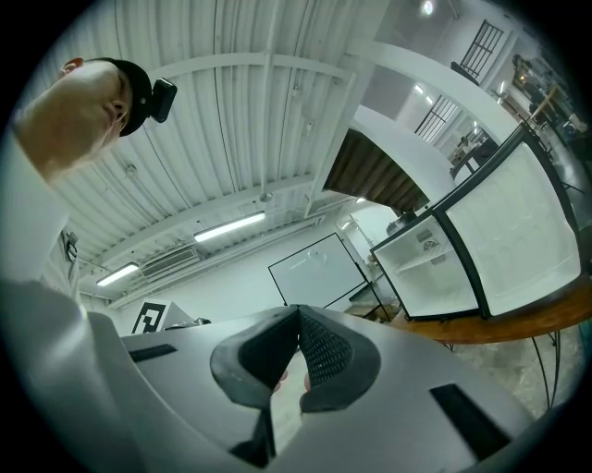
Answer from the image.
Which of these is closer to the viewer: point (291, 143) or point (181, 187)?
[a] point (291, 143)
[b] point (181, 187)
b
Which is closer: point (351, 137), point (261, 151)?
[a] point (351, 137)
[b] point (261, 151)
b
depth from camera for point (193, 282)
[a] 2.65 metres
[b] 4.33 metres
a
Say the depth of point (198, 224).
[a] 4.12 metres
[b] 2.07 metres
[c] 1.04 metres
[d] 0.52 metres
b
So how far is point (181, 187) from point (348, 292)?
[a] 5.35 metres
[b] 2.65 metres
b
